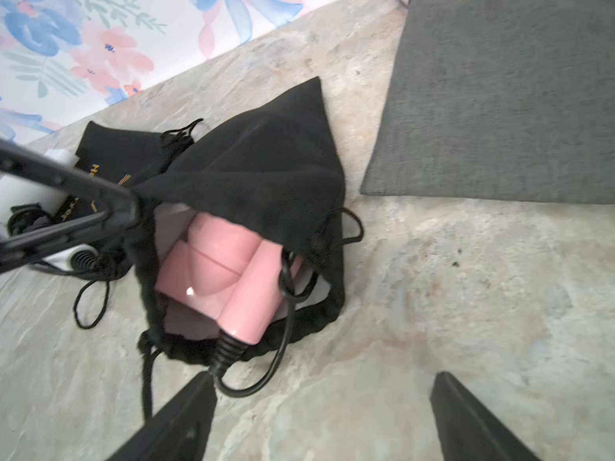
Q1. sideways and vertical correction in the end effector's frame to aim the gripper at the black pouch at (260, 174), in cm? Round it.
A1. Left 5 centimeters; up 4 centimeters

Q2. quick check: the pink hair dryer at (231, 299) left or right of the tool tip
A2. Left

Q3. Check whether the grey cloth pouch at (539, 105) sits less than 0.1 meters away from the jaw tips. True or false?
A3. False

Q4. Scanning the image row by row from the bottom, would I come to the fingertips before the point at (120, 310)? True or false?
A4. True

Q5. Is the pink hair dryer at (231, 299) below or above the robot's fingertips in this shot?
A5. Above

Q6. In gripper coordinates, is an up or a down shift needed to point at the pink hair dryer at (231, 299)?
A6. Down

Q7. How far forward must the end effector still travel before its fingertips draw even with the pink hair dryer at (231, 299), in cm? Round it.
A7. 9 centimeters

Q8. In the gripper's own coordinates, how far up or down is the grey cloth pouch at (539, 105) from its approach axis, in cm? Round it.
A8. Up 8 centimeters

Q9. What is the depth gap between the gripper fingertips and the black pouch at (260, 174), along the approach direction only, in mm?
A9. 138 millimeters

